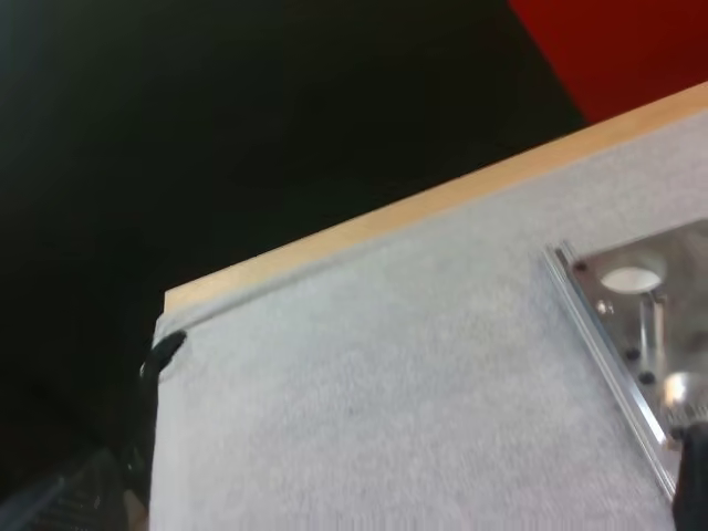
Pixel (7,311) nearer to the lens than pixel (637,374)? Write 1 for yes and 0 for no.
0
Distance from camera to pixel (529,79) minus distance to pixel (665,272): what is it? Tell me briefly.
Looks like 50.6 cm.
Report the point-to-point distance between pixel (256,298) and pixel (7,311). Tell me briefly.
roughly 56.7 cm
